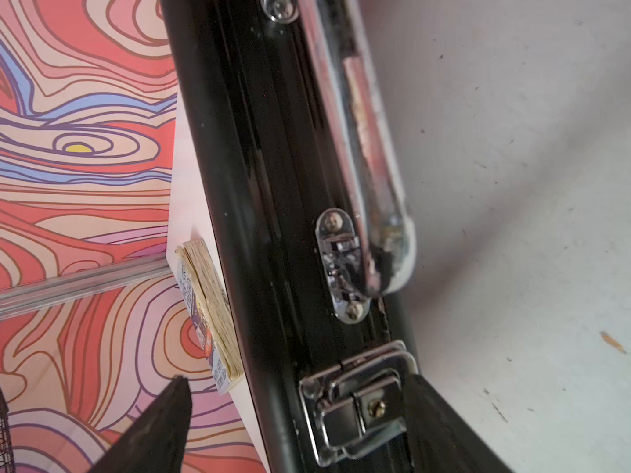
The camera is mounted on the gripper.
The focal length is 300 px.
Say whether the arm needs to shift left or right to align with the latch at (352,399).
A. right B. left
A
